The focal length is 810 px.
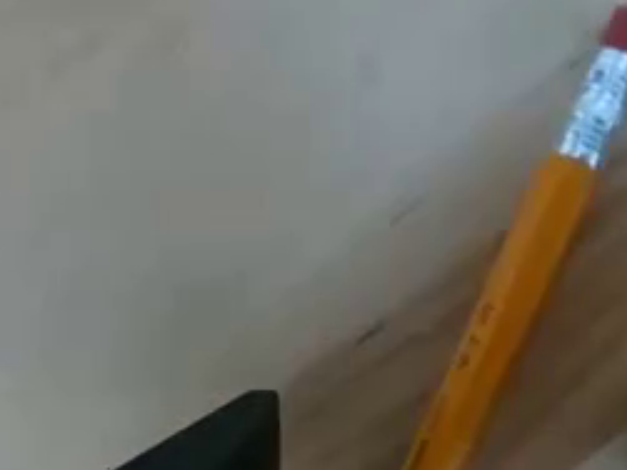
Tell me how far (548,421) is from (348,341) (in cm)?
2.8

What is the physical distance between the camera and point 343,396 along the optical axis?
0.348 ft

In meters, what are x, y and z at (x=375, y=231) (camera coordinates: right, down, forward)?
(0.008, 0.000, 0.104)

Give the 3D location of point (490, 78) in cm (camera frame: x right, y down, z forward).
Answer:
(2.2, -1.9, 10.0)

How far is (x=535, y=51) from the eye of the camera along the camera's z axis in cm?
9.8

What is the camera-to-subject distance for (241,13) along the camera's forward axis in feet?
0.349

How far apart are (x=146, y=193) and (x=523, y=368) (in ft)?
0.179

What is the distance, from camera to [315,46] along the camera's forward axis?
10.4 cm

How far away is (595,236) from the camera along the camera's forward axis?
98 millimetres

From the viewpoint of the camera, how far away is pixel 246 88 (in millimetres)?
107

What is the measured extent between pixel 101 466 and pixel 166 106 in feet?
0.164

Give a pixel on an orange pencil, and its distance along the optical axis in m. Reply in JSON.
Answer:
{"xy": [500, 321], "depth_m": 0.099}

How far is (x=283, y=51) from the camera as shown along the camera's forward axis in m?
0.105

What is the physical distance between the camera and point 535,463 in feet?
0.331
